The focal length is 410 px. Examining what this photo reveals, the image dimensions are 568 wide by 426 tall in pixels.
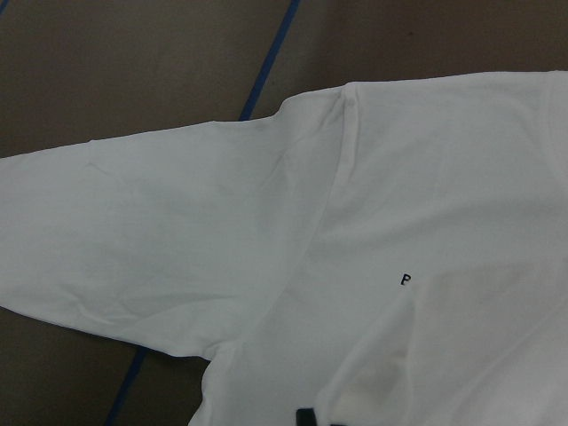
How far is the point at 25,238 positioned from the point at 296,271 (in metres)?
0.285

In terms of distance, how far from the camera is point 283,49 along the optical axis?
0.394 meters

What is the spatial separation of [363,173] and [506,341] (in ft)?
0.517

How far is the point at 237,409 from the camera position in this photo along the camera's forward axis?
0.309m

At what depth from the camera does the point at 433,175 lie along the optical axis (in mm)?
322

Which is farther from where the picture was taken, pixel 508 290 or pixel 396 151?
pixel 396 151

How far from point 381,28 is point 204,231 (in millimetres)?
242

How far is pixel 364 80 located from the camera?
362 millimetres

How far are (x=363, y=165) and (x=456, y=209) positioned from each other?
0.080m

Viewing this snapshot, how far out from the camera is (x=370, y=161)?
1.111 ft

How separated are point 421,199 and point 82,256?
1.020 ft

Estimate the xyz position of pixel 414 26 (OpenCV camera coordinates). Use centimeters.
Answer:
(11.5, -16.5, 36.4)

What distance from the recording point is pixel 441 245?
30.5cm

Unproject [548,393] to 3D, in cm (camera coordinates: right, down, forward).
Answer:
(16.3, 11.3, 25.3)

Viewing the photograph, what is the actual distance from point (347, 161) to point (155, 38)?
0.852 feet

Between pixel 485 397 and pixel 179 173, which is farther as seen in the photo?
pixel 179 173

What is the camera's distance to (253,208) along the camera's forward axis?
35.5cm

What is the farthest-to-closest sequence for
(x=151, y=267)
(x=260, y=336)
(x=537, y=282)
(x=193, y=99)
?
(x=193, y=99)
(x=151, y=267)
(x=260, y=336)
(x=537, y=282)

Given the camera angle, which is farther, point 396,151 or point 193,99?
point 193,99

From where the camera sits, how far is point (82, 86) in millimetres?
452

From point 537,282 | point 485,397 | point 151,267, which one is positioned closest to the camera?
point 485,397

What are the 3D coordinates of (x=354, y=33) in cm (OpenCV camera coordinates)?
(6.4, -16.5, 37.8)

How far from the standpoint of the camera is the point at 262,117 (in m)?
0.381
